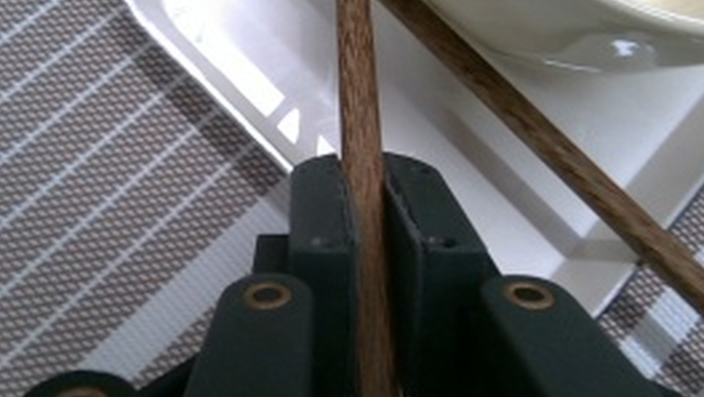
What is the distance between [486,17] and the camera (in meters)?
0.12

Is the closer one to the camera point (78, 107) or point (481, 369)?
point (481, 369)

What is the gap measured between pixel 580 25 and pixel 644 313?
0.09 m

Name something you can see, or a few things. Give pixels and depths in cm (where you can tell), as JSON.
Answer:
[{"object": "chopstick", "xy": [356, 51]}, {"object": "white tray", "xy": [212, 22], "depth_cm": 14.9}]

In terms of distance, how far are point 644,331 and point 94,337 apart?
0.454 ft

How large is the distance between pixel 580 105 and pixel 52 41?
0.14m

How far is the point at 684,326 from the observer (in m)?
0.16

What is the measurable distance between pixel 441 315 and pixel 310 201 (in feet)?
0.09

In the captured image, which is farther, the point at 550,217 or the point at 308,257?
the point at 550,217

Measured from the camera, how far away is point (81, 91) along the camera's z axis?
14.2 centimetres

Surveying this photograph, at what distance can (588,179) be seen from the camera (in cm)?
13.5

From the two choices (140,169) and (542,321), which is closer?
(542,321)

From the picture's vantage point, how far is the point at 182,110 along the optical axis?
146 millimetres

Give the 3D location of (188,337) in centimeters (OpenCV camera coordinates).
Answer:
(-3.9, 3.3, 13.8)

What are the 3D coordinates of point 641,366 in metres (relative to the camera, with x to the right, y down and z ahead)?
(0.074, 0.043, 0.156)

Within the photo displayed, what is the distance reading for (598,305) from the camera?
13.7 centimetres

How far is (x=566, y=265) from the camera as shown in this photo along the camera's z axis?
0.506 feet

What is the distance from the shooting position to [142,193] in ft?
0.46
